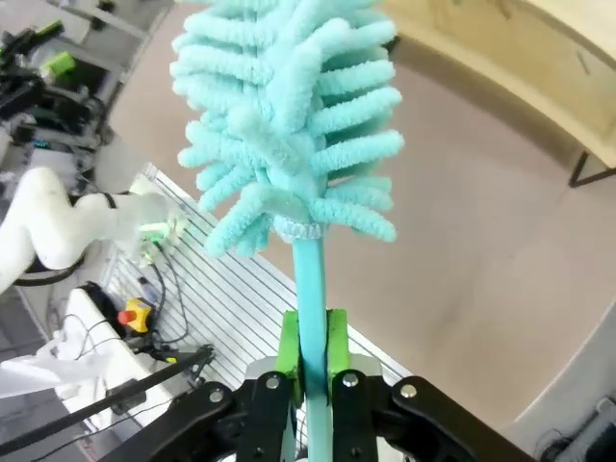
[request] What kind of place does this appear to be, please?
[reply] A robotics lab or workshop
[request] Can you tell if the spot at (434, 324) is more than 40 cm away from the camera? Yes or no?
[reply] Yes
[request] Please report the distance between the lens and the spot at (372, 270).
[reply] About 58.7 cm.
[request] Depth estimate for the handle seen at (311, 289), please.
[reply] Looks like 11.3 cm.
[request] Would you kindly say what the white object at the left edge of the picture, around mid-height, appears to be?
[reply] A white robot arm
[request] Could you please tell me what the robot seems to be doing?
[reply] Holding a duster, perhaps to dust
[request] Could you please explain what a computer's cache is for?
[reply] A cache keeps frequently used data close at hand so that it can be accessed more quickly.
